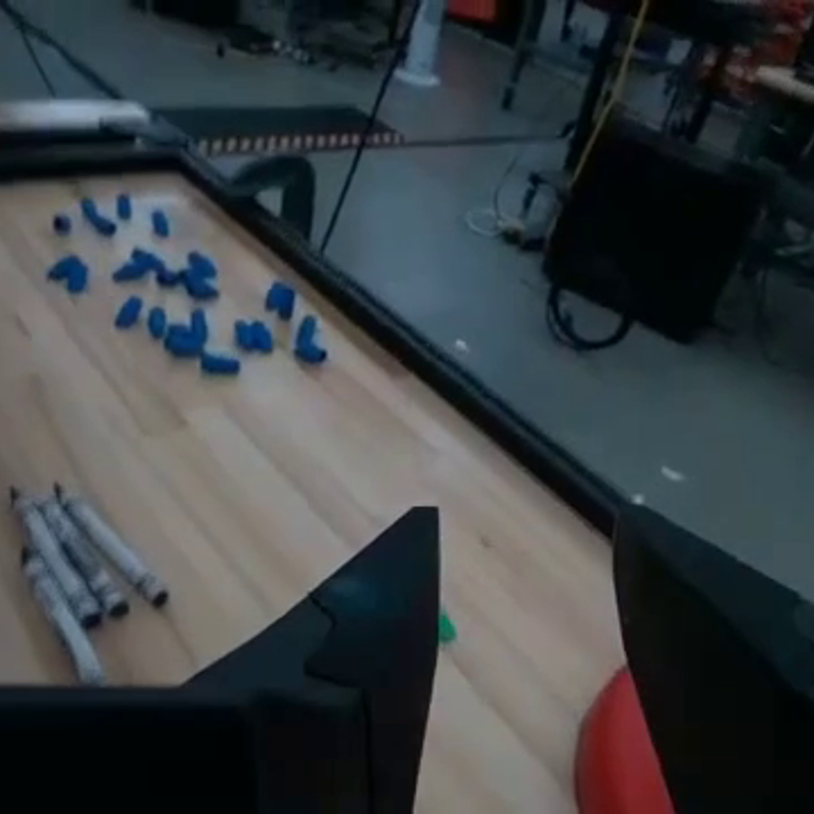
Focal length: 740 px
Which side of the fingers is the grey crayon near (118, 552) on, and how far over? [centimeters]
16.2 centimeters to the left.
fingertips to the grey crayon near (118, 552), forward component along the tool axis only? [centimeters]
Approximately 19.1 centimeters.
